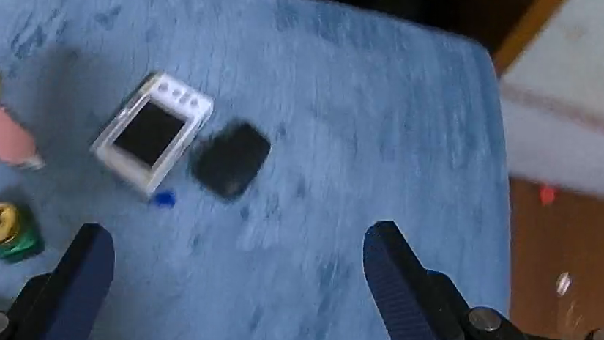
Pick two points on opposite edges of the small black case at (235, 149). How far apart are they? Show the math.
True size ≈ 6.1 cm
Opposite edges: (204, 189), (255, 126)
Apparent size = √((255 - 204)² + (189 - 126)²) = 81 px
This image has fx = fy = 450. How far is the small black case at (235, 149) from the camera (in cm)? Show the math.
Distance = focal length × true size / apparent size = 450 × 6.1 / 81 = 33.9 cm
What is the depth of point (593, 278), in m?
0.961
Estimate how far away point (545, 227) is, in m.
1.035
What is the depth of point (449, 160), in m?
0.363
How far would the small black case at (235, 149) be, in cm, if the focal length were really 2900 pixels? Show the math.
Distance = focal length × true size / apparent size = 2900 × 6.1 / 81 = 218.4 cm
